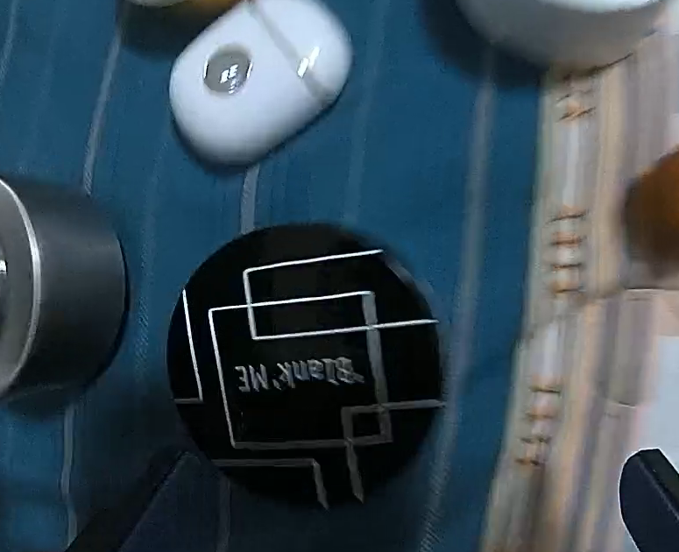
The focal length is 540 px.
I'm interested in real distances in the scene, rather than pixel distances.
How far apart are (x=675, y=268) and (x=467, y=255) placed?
6.6 cm

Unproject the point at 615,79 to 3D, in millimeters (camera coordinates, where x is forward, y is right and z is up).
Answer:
(150, 87, 65)

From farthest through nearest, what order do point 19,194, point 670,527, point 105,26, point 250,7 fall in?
point 105,26, point 250,7, point 19,194, point 670,527

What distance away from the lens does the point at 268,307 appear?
0.15m

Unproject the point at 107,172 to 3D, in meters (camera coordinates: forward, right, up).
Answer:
(0.187, -0.088, 0.039)

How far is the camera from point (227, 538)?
0.561ft

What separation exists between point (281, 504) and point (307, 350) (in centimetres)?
5.6

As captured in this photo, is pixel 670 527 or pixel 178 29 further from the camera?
pixel 178 29

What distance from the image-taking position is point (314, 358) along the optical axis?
0.493 feet

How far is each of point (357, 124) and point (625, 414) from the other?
0.407 ft

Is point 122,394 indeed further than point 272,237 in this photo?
Yes

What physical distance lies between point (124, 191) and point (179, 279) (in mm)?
40

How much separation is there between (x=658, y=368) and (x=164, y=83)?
0.20 meters

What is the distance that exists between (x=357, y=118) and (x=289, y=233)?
0.05m

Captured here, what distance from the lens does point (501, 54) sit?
15.9 centimetres

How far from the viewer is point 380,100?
0.17m

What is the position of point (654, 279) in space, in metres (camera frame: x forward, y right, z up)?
(0.146, 0.096, 0.000)

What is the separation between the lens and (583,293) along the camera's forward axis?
151 mm

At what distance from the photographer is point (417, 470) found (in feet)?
0.52

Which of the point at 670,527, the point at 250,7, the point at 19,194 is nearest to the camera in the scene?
the point at 670,527

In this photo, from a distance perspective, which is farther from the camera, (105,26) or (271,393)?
(105,26)

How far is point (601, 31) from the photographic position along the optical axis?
0.13 metres

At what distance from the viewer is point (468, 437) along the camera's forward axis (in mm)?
157
